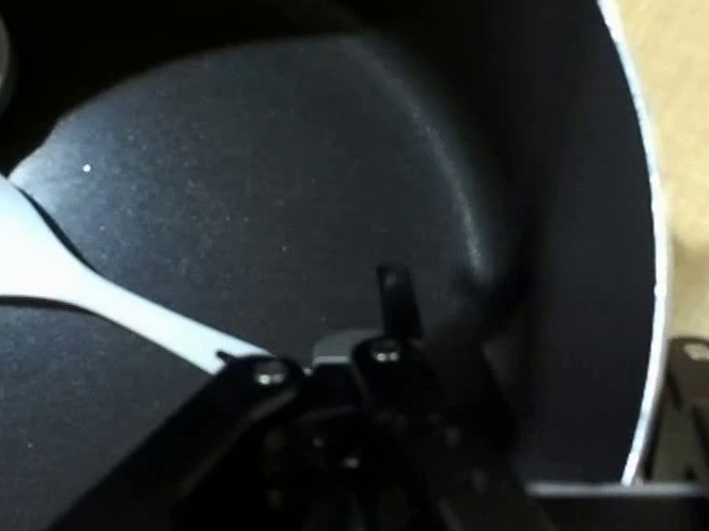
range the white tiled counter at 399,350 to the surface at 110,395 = Not in this picture
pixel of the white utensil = 64,275
